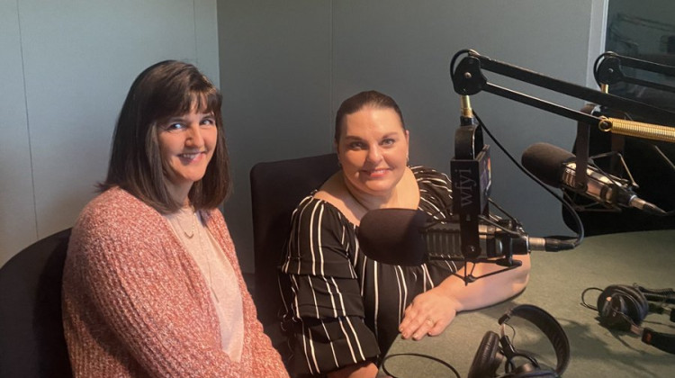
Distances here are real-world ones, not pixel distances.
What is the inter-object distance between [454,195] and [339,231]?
76 cm

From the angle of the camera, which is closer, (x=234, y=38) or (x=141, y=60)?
(x=141, y=60)

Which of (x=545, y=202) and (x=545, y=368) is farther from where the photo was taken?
(x=545, y=202)

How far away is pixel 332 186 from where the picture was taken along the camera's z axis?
5.53 feet

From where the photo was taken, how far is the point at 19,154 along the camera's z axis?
62.1 inches

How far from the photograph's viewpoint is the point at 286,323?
1595 millimetres

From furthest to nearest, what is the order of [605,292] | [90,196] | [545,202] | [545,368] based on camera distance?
[545,202] → [90,196] → [605,292] → [545,368]

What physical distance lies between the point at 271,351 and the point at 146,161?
56 cm

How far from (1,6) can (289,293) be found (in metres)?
0.99

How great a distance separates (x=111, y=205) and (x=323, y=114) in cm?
150

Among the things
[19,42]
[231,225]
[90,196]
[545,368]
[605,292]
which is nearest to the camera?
[545,368]

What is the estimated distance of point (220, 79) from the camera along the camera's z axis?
8.79ft

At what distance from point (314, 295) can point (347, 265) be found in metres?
0.12

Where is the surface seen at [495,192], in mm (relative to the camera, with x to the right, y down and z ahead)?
(582, 12, 2266)

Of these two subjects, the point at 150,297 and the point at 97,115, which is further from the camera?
the point at 97,115

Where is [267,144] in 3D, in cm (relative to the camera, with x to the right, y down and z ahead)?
(-30, -19, 264)

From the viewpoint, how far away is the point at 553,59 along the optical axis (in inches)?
83.7

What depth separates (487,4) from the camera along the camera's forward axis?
7.11ft

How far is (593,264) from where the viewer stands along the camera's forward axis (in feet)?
5.23

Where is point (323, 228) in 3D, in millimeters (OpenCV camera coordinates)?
(-35, 98, 1540)

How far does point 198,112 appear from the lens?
4.20 feet

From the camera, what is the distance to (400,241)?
0.87 meters

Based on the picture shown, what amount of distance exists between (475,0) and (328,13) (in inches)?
22.4
